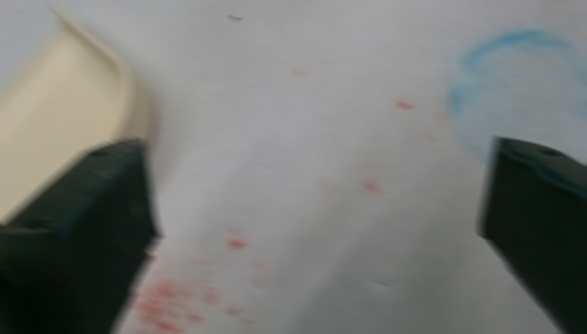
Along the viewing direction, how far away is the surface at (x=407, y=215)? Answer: 131mm
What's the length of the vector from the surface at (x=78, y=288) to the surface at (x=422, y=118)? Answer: 108mm
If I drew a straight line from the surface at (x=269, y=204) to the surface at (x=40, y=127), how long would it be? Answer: 118mm
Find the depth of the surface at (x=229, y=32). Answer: 189mm
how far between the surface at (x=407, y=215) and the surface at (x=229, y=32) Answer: 107mm
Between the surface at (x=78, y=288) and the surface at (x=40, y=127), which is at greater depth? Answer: The surface at (x=40, y=127)
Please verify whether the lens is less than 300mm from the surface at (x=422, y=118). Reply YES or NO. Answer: YES
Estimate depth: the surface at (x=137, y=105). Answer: 166mm
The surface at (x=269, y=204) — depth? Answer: 147mm
